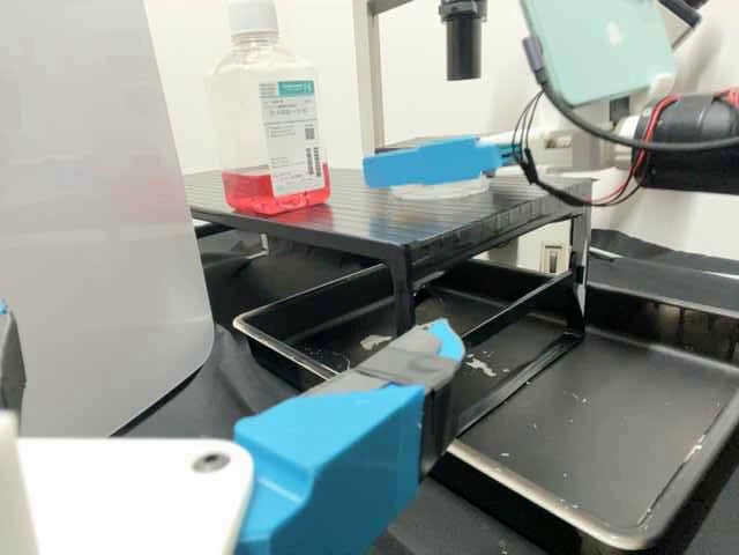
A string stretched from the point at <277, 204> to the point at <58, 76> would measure 6.4 inches.
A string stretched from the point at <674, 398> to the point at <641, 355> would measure 2.5 inches.
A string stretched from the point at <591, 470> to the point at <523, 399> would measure 3.2 inches.
